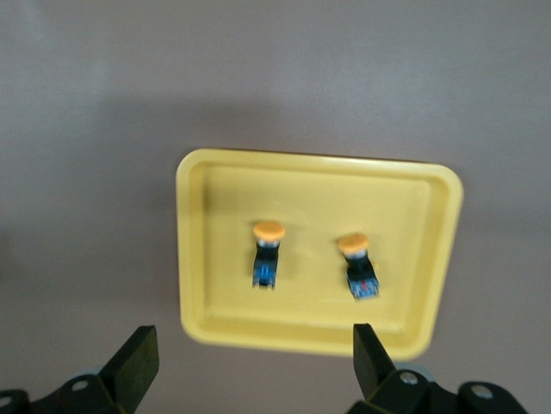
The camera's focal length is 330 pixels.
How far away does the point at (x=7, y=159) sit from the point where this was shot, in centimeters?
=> about 43.4 cm
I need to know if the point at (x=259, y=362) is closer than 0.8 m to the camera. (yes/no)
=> yes
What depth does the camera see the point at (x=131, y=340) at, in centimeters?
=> about 13.3 cm
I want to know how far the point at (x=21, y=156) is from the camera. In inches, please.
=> about 16.9 in
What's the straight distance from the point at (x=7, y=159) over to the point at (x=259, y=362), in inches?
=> about 17.5 in
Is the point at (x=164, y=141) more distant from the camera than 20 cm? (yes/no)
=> yes
